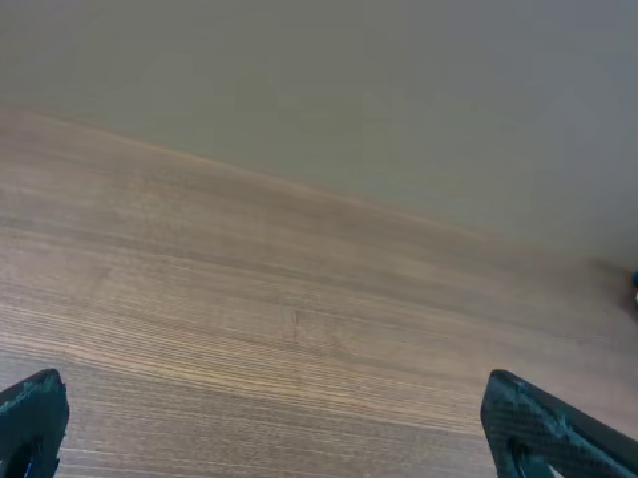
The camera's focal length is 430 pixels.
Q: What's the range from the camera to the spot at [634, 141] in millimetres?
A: 649
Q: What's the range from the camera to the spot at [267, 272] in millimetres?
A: 418
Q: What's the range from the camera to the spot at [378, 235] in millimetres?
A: 571
